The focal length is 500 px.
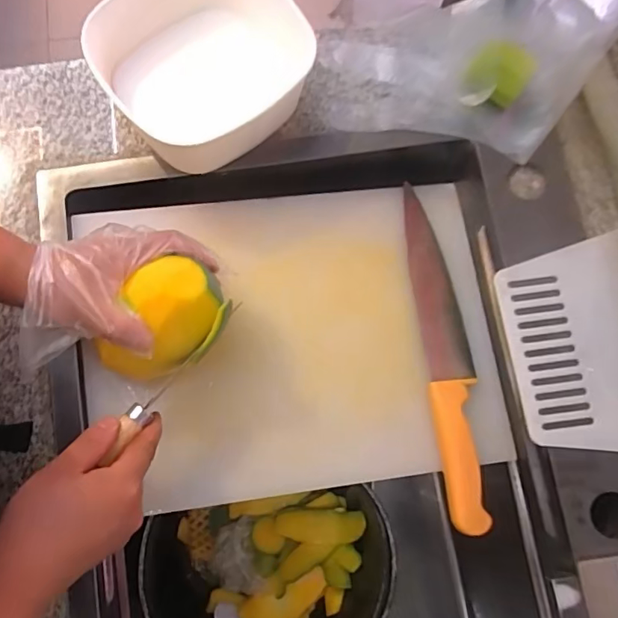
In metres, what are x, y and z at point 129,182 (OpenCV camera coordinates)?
(-0.166, -0.114, 0.452)

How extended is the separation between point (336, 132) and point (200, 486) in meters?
0.341

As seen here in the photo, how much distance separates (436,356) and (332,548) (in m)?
0.259

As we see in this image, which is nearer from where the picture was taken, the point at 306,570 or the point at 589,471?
the point at 589,471

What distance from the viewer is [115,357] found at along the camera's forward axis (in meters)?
0.362

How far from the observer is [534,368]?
42.9cm

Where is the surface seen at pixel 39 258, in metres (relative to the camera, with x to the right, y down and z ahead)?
(-0.189, -0.035, 0.334)

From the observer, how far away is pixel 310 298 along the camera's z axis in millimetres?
472

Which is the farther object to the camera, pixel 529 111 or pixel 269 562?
pixel 269 562

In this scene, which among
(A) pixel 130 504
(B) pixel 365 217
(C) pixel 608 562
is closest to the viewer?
(A) pixel 130 504

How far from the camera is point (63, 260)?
0.335 metres

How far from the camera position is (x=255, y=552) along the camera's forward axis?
532 millimetres

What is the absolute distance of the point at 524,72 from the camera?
45.5cm

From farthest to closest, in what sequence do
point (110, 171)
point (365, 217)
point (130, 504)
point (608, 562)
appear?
1. point (365, 217)
2. point (110, 171)
3. point (608, 562)
4. point (130, 504)

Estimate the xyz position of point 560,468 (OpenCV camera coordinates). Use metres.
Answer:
(0.193, 0.126, 0.407)

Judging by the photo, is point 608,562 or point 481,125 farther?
point 481,125

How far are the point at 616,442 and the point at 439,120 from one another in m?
0.308

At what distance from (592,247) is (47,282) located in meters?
0.434

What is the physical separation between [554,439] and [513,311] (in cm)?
10.7

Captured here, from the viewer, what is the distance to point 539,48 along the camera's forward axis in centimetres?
50.2

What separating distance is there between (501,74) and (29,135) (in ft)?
1.371

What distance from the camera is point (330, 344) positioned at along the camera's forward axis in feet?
1.518

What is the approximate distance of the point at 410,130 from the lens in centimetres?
48.0
